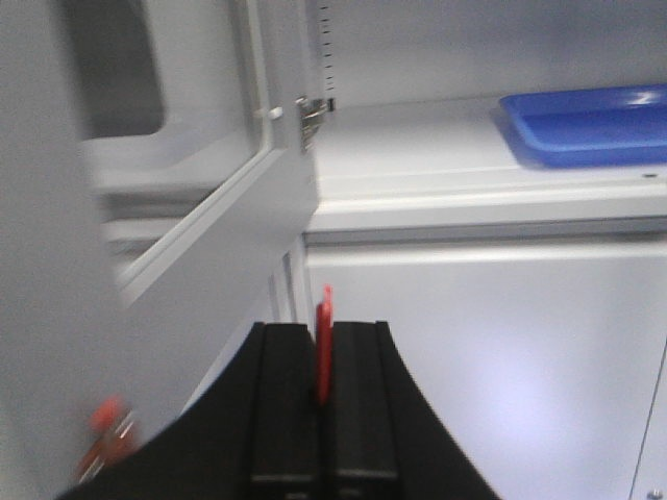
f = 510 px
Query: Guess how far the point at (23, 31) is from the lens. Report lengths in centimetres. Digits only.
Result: 14.8
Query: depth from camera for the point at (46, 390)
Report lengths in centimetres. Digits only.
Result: 15.4
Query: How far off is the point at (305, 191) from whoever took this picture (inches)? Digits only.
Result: 21.5
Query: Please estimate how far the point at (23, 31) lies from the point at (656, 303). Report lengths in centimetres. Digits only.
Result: 63.3
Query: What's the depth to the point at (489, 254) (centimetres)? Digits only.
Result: 57.2
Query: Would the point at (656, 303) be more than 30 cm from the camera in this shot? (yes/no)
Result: yes
